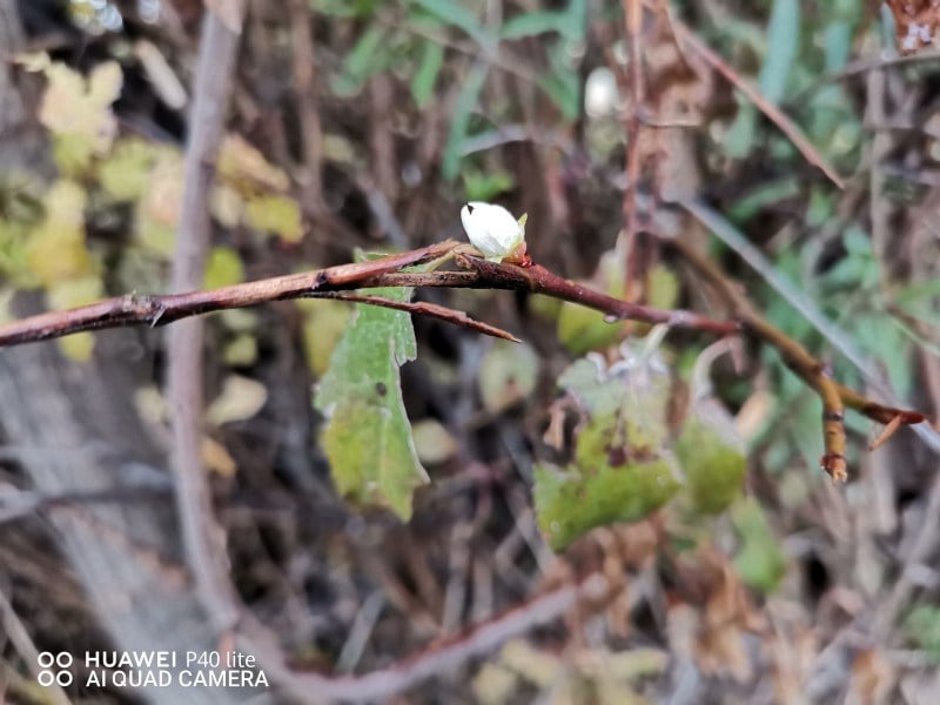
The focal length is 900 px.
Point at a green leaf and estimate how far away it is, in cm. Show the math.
Pixel: (371, 408)
Opposite edges: (371, 502), (374, 290)
Size in pixels = √((374 − 371)² + (502 − 290)²) = 212 px
True size ≈ 3.3 cm
Depth = focal length × true size ÷ size in pixels = 900 × 3.3 ÷ 212 = 14.0 cm
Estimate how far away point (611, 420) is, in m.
0.16
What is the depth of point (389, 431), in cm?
13.9
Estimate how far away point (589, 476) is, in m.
0.16
